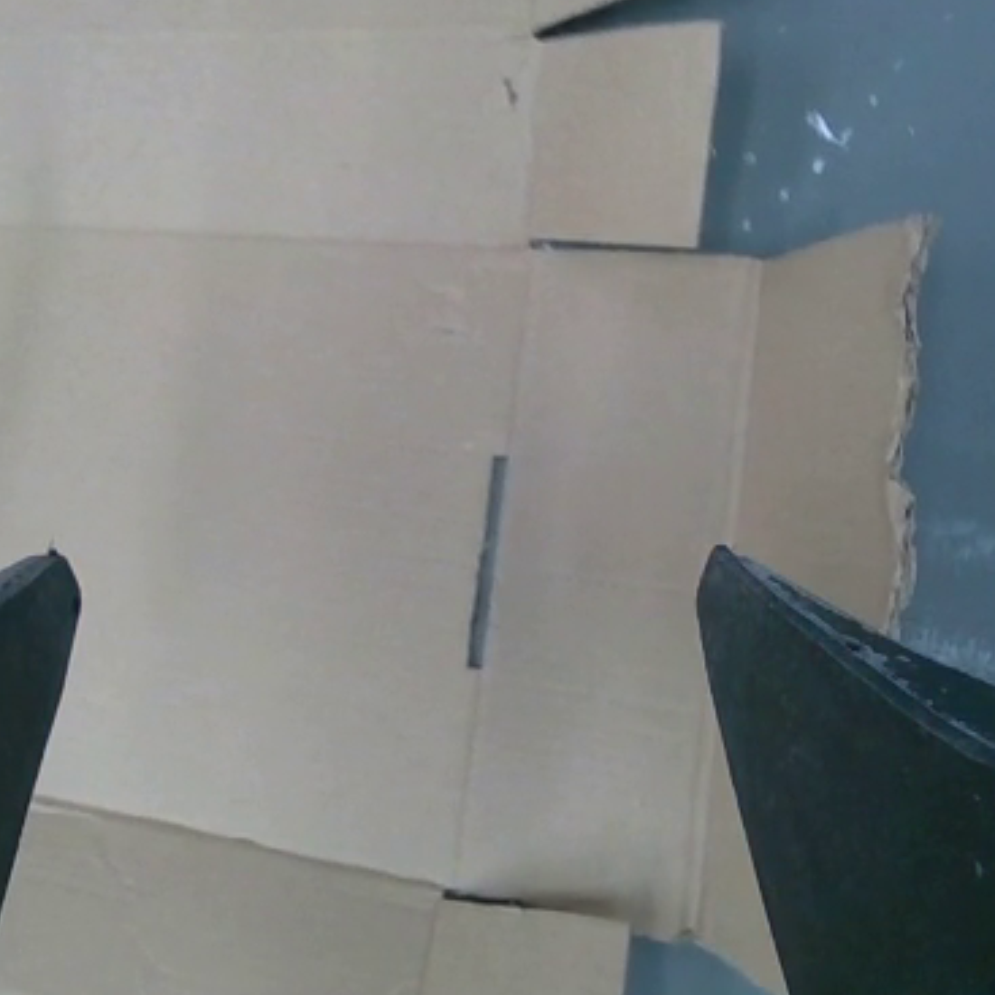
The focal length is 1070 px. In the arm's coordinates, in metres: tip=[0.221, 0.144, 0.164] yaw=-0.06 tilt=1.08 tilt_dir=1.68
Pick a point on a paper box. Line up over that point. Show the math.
Paper box: pixel (185, 136)
Spot straight below the gripper: (548, 601)
Offset right in the image ≈ -0.114 m
Offset up in the image ≈ 0.147 m
Image right, in the arm's axes = (cos(yaw), sin(yaw)) = (cos(-0.06), sin(-0.06)) = (0.998, -0.060)
Image up, in the arm's axes = (-sin(yaw), cos(yaw)) = (0.060, 0.998)
Move = offset right × image right + offset up × image up = -0.114 × (0.998, -0.060) + 0.147 × (0.060, 0.998) = (-0.105, 0.154) m
Goal = tip + move = (0.221, 0.144) + (-0.105, 0.154) = (0.116, 0.298) m
Distance to move = √((-0.105)² + 0.154²) = 0.186 m
Lined up before moving (within 0.02 m)? 0.186 ≥ 0.02, so no
